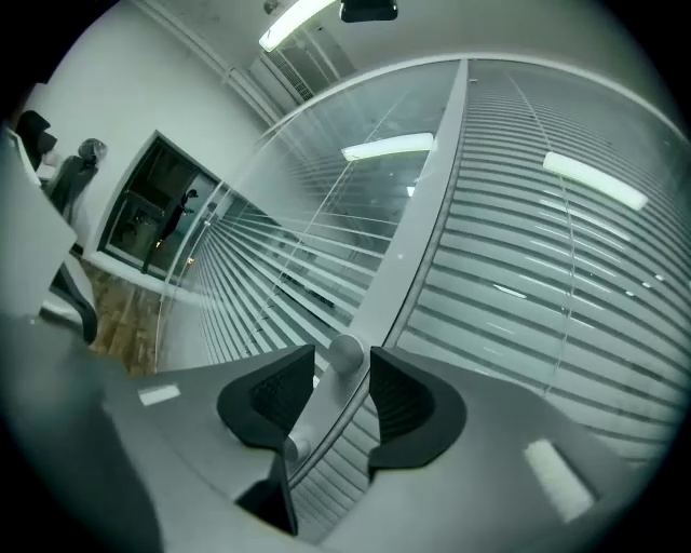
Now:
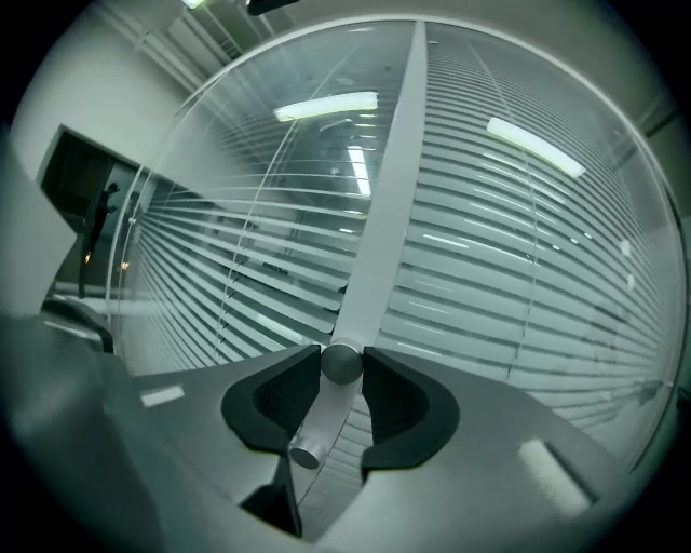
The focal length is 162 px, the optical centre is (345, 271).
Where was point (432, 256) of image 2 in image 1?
[459, 281]
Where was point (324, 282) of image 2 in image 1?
[356, 297]
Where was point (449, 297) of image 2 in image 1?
[474, 324]
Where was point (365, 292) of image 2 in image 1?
[387, 305]
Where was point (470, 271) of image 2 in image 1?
[499, 299]
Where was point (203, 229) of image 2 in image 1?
[267, 242]
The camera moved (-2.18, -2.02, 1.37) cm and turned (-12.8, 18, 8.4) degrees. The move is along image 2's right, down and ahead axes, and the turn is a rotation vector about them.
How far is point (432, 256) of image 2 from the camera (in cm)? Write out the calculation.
Same point in image 1: (459, 281)
Lens distortion: too large to triangulate
Estimated depth ≈ 12.9 cm
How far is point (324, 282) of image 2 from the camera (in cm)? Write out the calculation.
Same point in image 1: (356, 297)
Lens distortion: small
With the camera's turn undone = (356, 297) rotated by (12.8, -18, -8.4) degrees = (305, 263)
Parallax in x = 305 - 324 = -19 px
Pixels from centre = 305 - 345 = -40 px
Depth = (focal length × move right - pixels from centre × move ahead) / parallax = (162 × (-2.18) - (-40) × 1.37) / (-19) = (-353.16 - (-54.8)) / (-19) = -298.36 / (-19) = 15.7 cm
